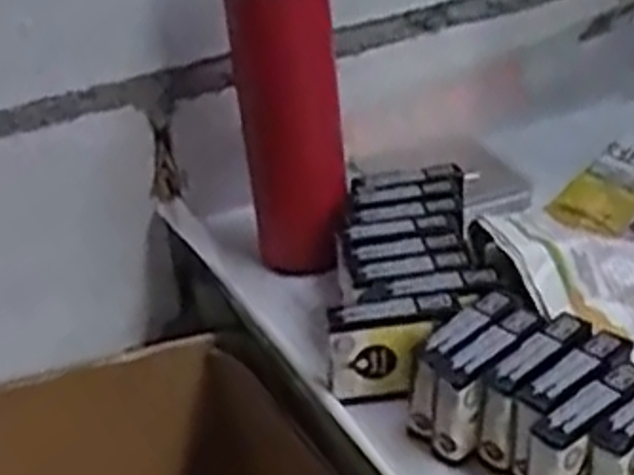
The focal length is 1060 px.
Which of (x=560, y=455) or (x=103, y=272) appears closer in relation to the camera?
(x=560, y=455)

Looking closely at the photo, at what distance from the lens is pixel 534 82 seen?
0.912 metres

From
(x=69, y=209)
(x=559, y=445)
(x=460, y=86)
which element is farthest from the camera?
(x=460, y=86)

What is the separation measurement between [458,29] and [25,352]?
0.439 m

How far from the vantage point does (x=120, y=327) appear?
900mm

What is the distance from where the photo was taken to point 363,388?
0.597 meters

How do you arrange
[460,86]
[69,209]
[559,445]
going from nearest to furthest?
[559,445] < [69,209] < [460,86]

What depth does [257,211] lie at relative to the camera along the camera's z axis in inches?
30.10

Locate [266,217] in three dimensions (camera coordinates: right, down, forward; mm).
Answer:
(-36, -14, 752)

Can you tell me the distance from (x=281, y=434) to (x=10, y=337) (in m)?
0.255

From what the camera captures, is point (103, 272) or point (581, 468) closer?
point (581, 468)

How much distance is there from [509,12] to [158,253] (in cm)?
35.2

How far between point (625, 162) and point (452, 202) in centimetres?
17.7

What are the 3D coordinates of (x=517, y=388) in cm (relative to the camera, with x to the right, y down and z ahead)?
(9.8, 7.4, 51.6)

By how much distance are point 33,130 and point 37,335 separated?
7.43 inches

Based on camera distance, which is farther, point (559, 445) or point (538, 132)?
point (538, 132)

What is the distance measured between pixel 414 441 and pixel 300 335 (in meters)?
0.115

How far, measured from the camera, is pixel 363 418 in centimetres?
59.4

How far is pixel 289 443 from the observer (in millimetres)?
710

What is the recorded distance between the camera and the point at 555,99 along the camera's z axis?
0.921 meters

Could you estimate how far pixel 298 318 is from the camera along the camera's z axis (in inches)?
26.58

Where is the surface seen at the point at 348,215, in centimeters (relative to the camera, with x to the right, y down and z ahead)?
(2.0, -1.4, 68.4)

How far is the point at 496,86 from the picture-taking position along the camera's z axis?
35.53 inches
